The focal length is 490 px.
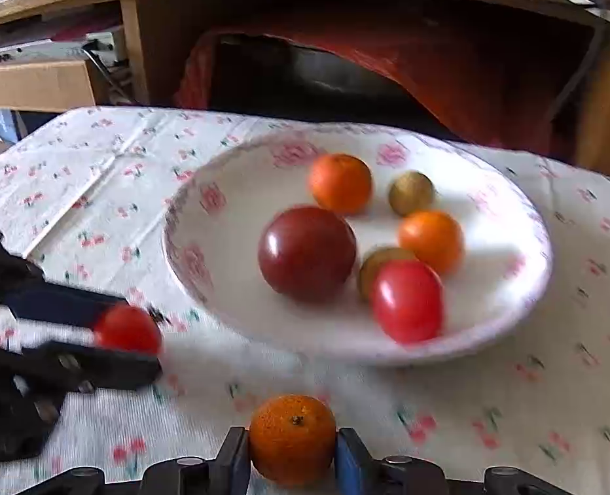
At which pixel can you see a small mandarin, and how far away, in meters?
(291, 441), 0.129 meters

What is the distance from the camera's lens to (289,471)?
0.128 meters

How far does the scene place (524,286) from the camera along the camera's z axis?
0.617ft

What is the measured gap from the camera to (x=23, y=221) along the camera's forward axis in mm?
276

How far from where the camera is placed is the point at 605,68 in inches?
11.35

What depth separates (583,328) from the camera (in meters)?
0.202

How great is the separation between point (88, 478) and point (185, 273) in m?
0.120

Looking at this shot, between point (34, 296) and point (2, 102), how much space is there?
0.452m

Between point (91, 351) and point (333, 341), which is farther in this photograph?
point (333, 341)

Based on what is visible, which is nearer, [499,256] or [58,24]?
[499,256]

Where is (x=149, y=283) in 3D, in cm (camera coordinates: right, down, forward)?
(-7.7, 1.7, 23.2)

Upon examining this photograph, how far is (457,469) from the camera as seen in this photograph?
0.154 metres

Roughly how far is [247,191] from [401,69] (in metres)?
0.187

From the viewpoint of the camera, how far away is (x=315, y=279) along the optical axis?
19.6cm

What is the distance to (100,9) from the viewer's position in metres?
0.495

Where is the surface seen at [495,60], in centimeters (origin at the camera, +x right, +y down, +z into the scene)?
(18.7, -19.2, 43.4)

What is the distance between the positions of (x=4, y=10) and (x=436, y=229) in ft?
1.537

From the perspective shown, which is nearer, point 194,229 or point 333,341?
point 333,341
